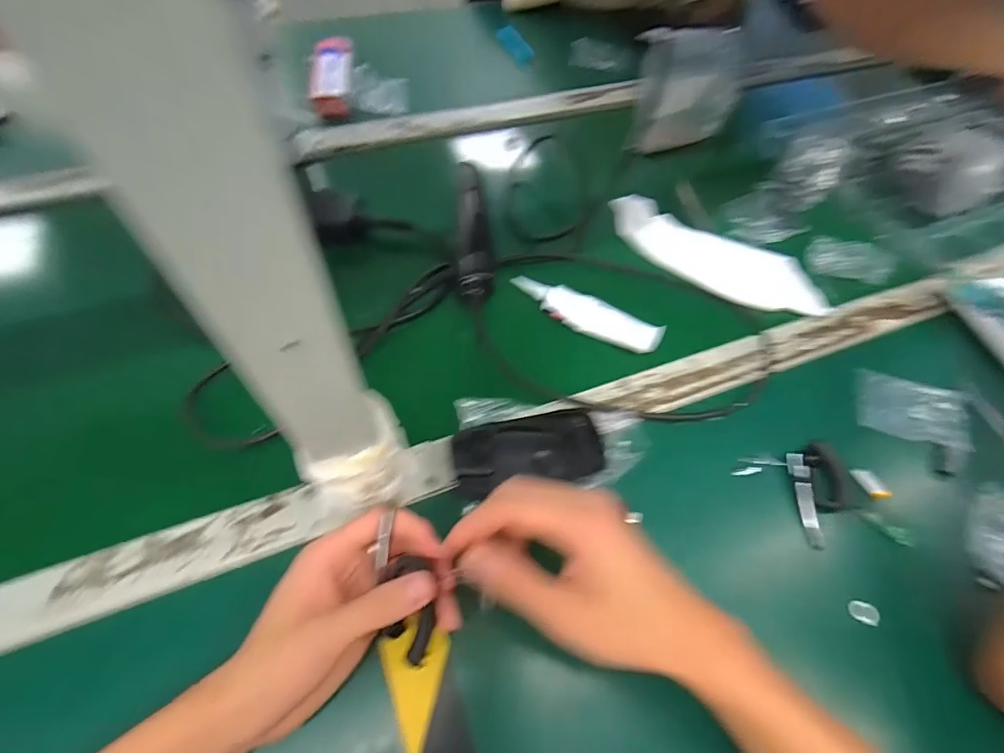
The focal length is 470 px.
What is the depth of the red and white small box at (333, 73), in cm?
61.0
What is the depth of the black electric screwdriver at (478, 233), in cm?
47.2
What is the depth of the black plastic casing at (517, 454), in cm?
36.3
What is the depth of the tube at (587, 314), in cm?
45.0
